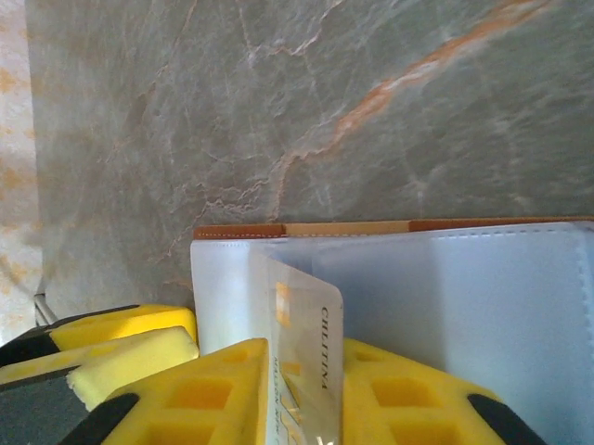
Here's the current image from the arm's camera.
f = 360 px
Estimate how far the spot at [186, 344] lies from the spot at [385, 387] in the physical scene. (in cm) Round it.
Around 9 cm.
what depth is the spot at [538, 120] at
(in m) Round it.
Around 0.07 m.
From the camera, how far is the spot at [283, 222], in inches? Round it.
Around 5 in.
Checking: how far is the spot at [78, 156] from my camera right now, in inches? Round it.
Around 12 in.
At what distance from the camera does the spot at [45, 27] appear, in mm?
Around 379 mm.
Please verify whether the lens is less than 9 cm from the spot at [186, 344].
No.
